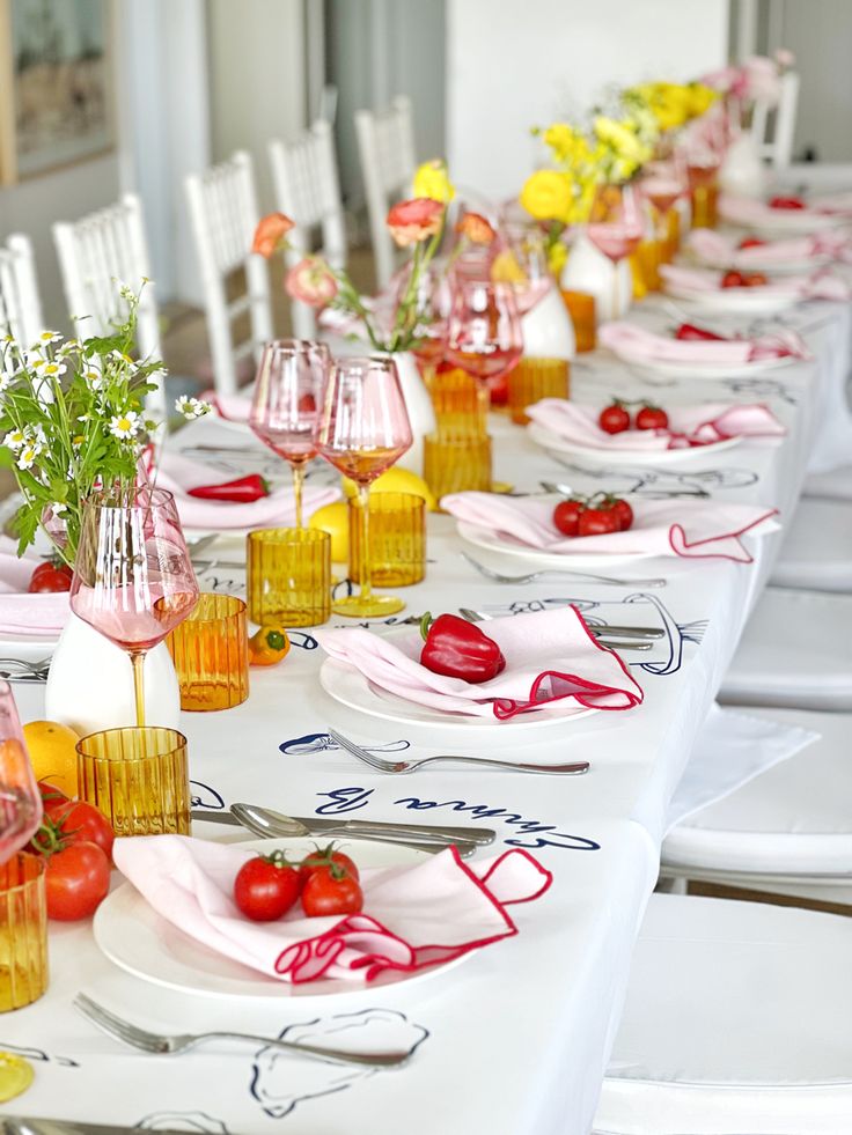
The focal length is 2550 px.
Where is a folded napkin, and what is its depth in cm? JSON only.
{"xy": [345, 943], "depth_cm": 164.2}
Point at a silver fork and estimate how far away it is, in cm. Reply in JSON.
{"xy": [195, 1039], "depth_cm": 156.8}
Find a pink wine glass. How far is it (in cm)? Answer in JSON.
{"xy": [133, 573], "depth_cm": 183.8}
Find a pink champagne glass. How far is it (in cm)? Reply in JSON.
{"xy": [365, 450], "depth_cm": 230.0}
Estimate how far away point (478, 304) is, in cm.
283.2
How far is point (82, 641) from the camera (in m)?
1.935
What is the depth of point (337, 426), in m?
2.302
